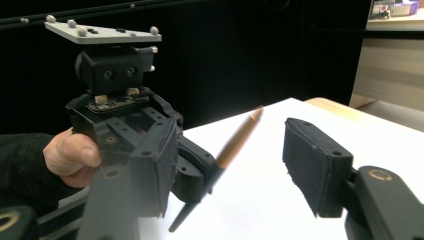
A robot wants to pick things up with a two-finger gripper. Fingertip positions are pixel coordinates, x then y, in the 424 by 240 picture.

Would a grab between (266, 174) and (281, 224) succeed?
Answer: No

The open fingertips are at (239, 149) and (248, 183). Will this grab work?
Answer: Yes

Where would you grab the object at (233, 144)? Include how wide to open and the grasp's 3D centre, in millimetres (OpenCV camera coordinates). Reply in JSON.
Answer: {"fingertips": [[239, 149], [251, 185]], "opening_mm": 30, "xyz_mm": [18, 24, 115]}

